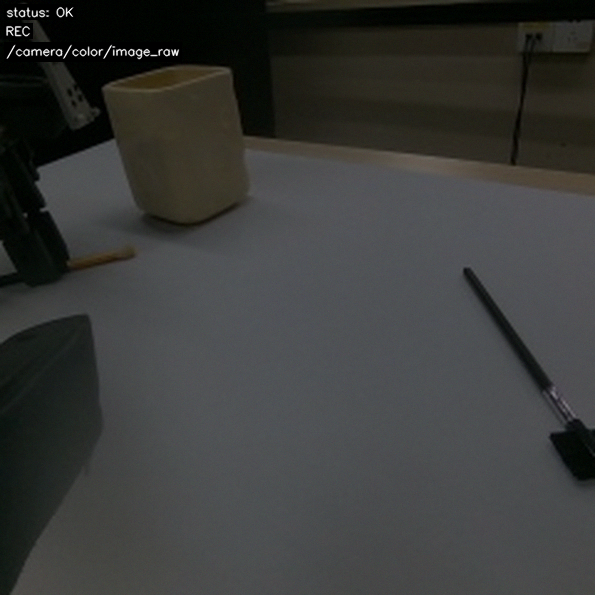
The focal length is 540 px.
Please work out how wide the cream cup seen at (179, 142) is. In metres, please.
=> approx. 0.100 m
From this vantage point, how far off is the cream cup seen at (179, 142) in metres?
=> approx. 0.402 m
